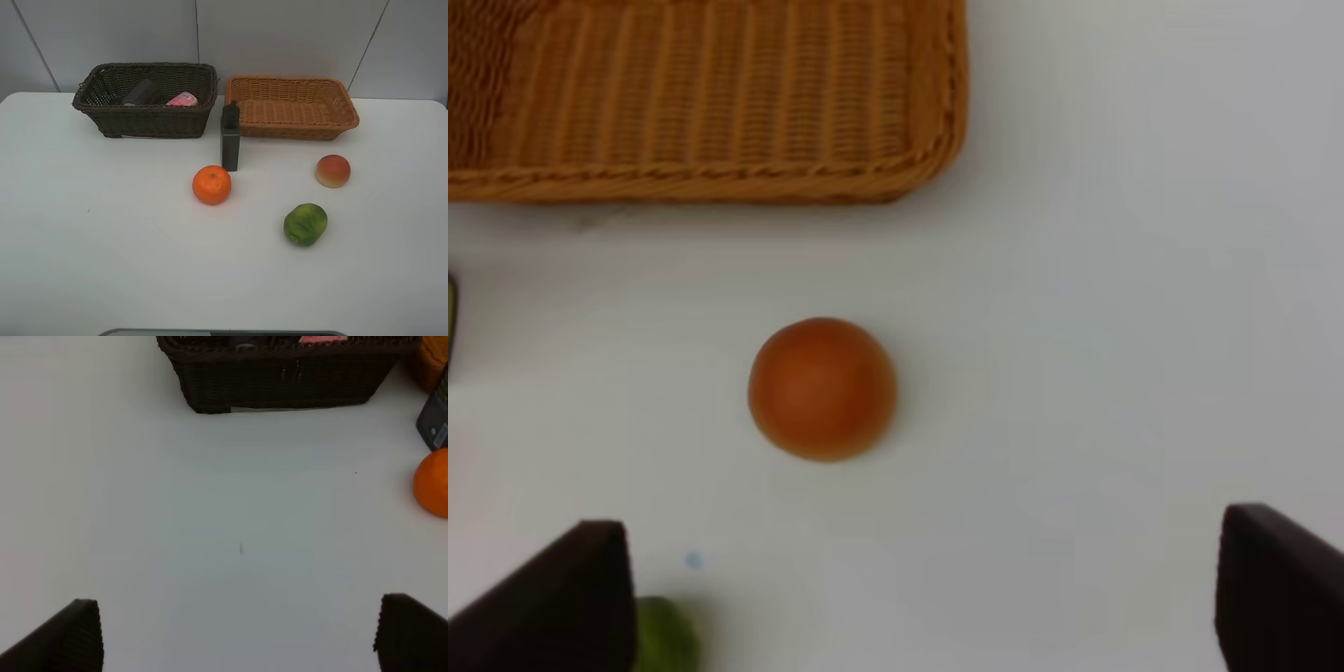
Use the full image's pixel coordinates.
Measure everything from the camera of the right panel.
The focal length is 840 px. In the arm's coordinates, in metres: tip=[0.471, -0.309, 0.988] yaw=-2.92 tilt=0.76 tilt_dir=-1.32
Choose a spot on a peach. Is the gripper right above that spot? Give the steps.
Peach: pixel (822, 390)
Where the gripper would land: (926, 634)
Error right in the picture ≈ -0.041 m
Error up in the picture ≈ 0.096 m
Picture right, in the arm's axes = (cos(yaw), sin(yaw)) = (cos(-2.92), sin(-2.92)) = (-0.976, -0.220)
Picture up, in the arm's axes = (-sin(yaw), cos(yaw)) = (0.220, -0.976)
Move = error right * picture right + error up * picture up = -0.041 * (-0.976, -0.220) + 0.096 * (0.220, -0.976) = (0.061, -0.085) m
Goal = tip + move = (0.471, -0.309) + (0.061, -0.085) = (0.532, -0.394) m
Distance to move = sqrt(0.061^2 + (-0.085)^2) = 0.105 m
Lined up (within 0.02 m)? 0.105 >= 0.02, so no
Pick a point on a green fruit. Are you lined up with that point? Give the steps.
Green fruit: pixel (665, 636)
Where the gripper would land: (926, 634)
Error right in the picture ≈ -0.105 m
Error up in the picture ≈ 0.000 m
Picture right, in the arm's axes = (cos(yaw), sin(yaw)) = (cos(-2.92), sin(-2.92)) = (-0.976, -0.220)
Picture up, in the arm's axes = (-sin(yaw), cos(yaw)) = (0.220, -0.976)
Move = error right * picture right + error up * picture up = -0.105 * (-0.976, -0.220) + 0.000 * (0.220, -0.976) = (0.102, 0.023) m
Goal = tip + move = (0.471, -0.309) + (0.102, 0.023) = (0.573, -0.286) m
Distance to move = sqrt(0.102^2 + 0.023^2) = 0.105 m
Lined up (within 0.02 m)? 0.105 >= 0.02, so no
